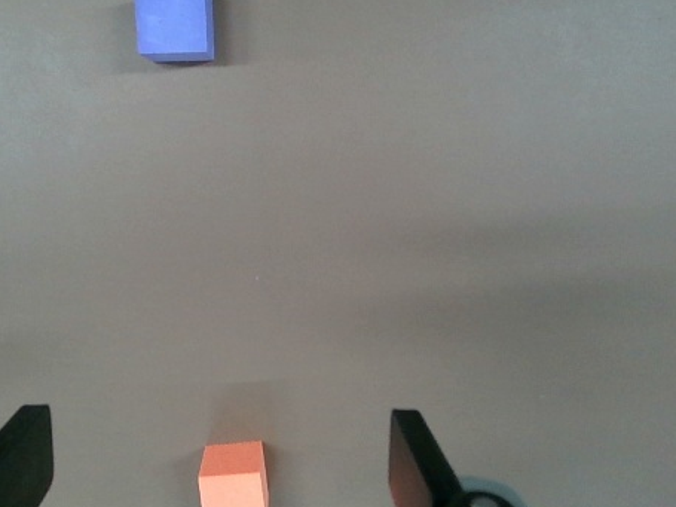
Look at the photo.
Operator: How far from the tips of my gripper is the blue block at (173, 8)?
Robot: 0.399 m away.
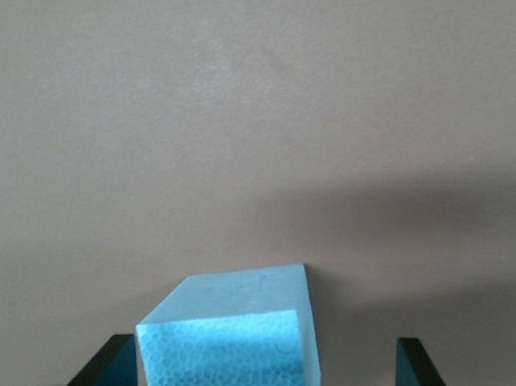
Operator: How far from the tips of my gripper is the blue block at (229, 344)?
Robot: 0.020 m away.
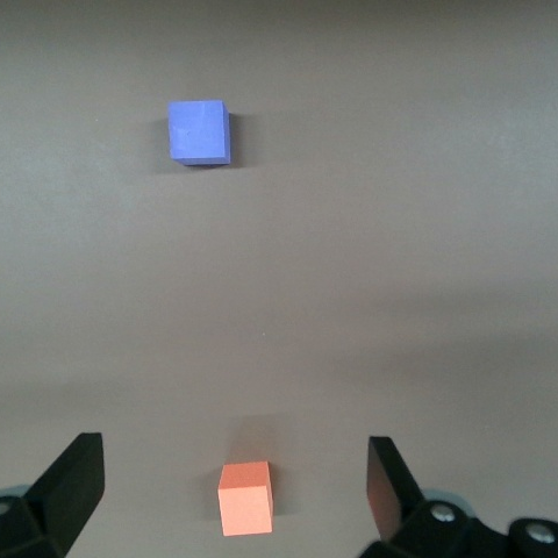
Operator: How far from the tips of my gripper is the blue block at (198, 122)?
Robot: 0.399 m away.
